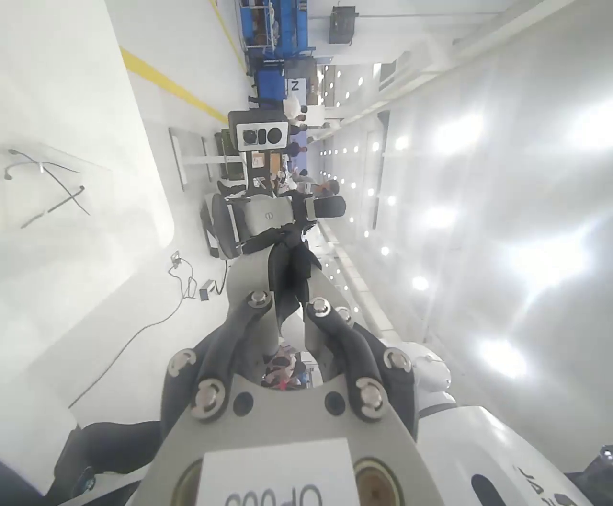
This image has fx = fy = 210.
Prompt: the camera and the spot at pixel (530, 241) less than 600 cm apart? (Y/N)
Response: Y

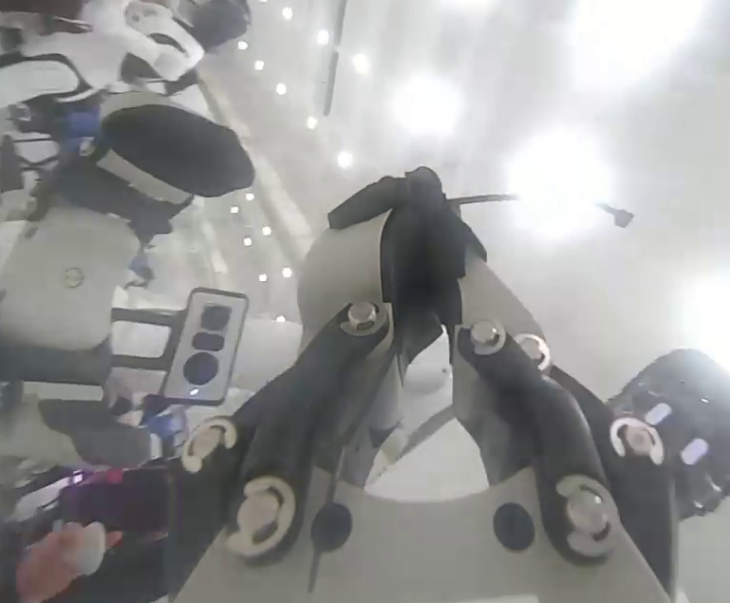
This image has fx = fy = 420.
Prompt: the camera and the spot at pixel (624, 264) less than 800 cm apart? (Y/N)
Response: Y

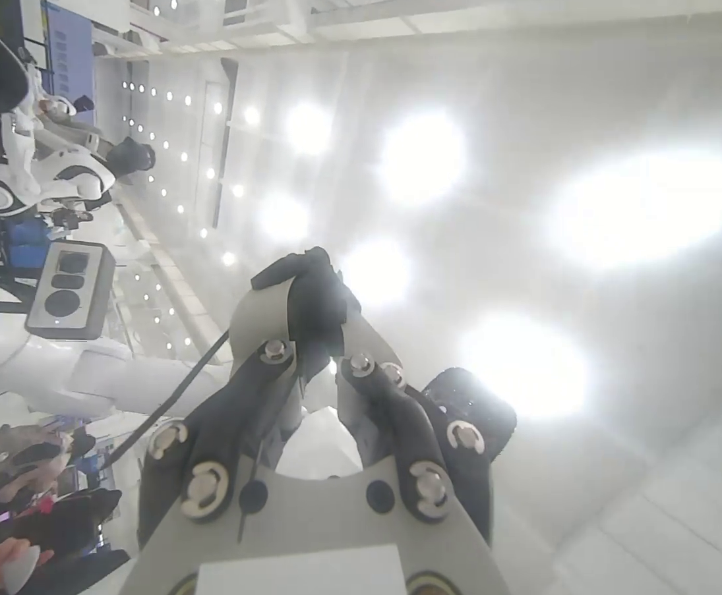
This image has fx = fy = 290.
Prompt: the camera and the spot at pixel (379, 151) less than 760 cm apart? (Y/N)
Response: Y

